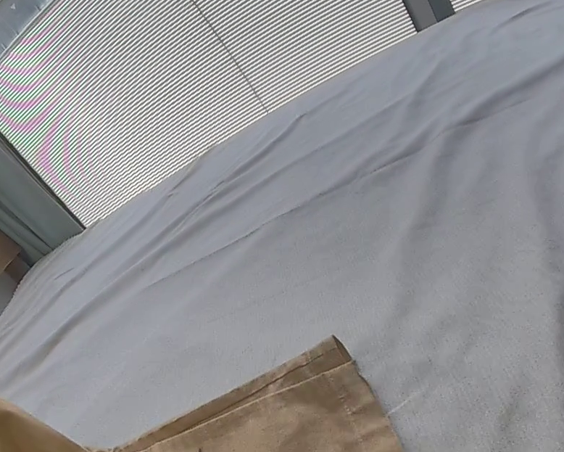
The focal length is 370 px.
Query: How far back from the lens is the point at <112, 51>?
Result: 109.3 centimeters
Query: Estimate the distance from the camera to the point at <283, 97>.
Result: 122.4 centimeters
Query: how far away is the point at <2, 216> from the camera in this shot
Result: 112.7 centimeters
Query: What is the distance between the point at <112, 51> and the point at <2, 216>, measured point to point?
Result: 69.2 centimeters
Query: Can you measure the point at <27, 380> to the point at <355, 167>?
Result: 60.9 centimeters
